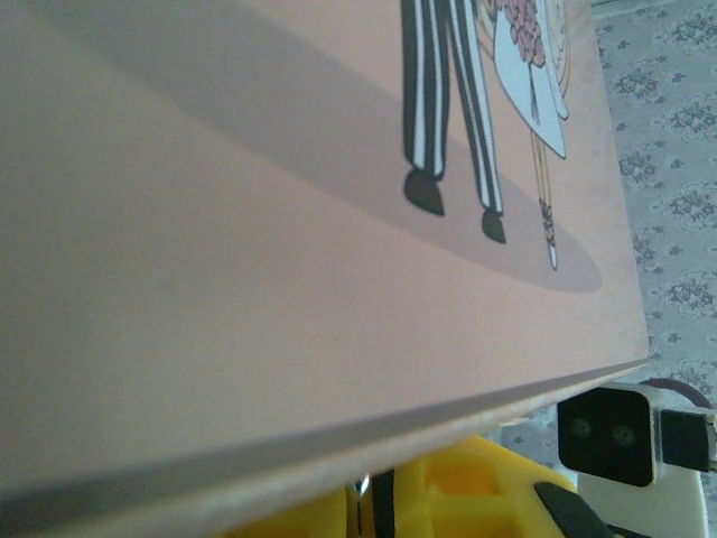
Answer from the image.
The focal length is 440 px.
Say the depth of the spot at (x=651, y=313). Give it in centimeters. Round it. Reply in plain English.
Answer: That's 59 centimeters.
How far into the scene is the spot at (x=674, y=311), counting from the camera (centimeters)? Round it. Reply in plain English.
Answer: I'd estimate 58 centimeters.
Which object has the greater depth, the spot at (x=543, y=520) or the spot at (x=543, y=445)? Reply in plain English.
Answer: The spot at (x=543, y=445), I'd say.
